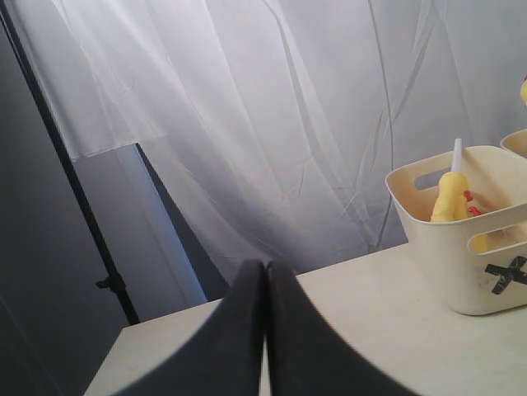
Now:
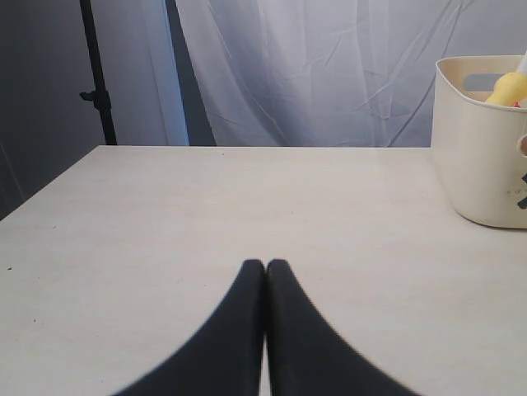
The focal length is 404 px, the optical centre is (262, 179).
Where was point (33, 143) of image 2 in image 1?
[59, 331]
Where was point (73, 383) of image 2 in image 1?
out of view
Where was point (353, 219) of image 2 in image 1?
[364, 343]
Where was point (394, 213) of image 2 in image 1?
[397, 324]
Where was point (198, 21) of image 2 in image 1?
[182, 187]
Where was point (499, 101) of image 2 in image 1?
[444, 204]
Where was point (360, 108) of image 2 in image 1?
[341, 218]
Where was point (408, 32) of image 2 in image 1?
[356, 150]
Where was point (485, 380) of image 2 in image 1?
out of view
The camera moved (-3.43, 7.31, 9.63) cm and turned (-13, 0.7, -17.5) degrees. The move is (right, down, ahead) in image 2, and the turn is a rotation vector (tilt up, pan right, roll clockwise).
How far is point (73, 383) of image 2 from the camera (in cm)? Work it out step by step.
Same point in image 1: out of view, so can't triangulate
Estimated depth ≈ 32.1 cm
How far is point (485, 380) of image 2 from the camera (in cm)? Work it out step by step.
Same point in image 1: out of view, so can't triangulate
Estimated depth ≈ 30.3 cm
